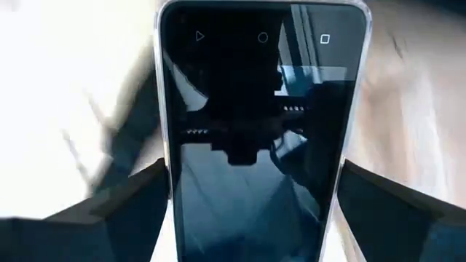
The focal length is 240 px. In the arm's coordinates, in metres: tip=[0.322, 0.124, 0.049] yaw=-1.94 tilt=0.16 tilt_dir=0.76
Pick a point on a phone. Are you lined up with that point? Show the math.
Phone: at (255, 124)
Where the gripper would land: (254, 171)
Error right in the picture: about 0.000 m
Error up in the picture: about 0.027 m
Picture right, in the arm's axes = (cos(yaw), sin(yaw)) = (cos(-1.94), sin(-1.94)) = (-0.361, -0.933)
Picture up, in the arm's axes = (-sin(yaw), cos(yaw)) = (0.933, -0.361)
Move = error right * picture right + error up * picture up = 0.000 * (-0.361, -0.933) + 0.027 * (0.933, -0.361) = (0.025, -0.010) m
Goal = tip + move = (0.322, 0.124) + (0.025, -0.010) = (0.347, 0.114) m
Length of the move = sqrt(0.025^2 + (-0.010)^2) = 0.027 m
Lined up (within 0.02 m)? 0.027 >= 0.02, so no
